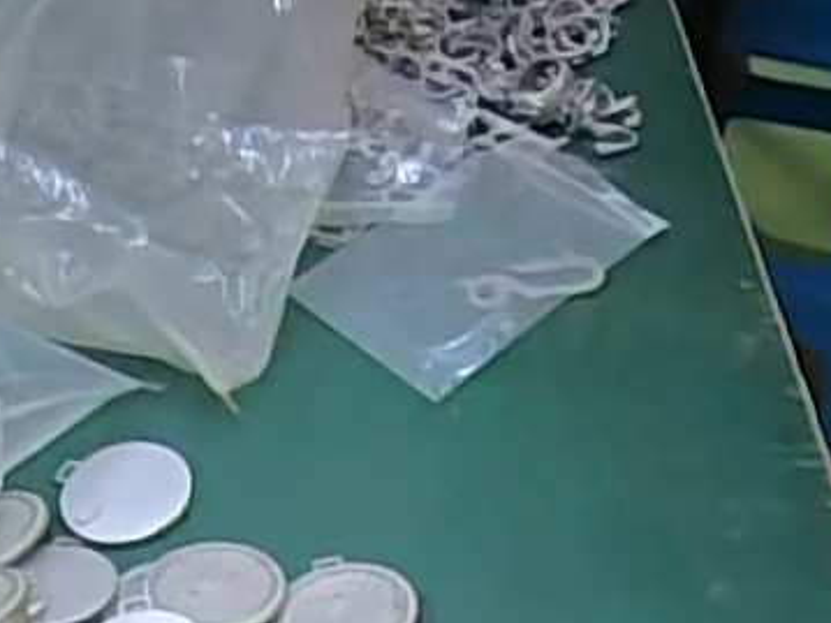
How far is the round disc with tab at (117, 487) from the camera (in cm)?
42.7
